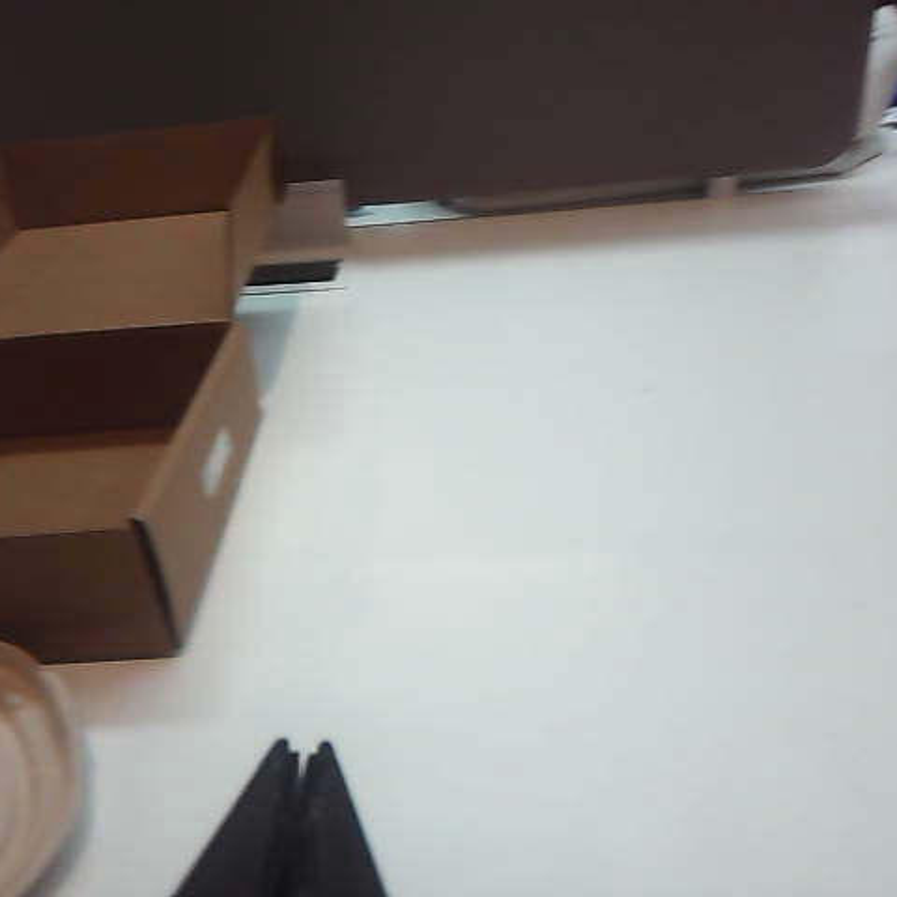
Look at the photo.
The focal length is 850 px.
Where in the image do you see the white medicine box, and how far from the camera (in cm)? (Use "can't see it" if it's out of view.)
can't see it

you're the gripper. is the box at [56, 451] less than 100 centimetres from your fingertips? (yes/no)
(Use "can't see it" if it's out of view.)
Yes

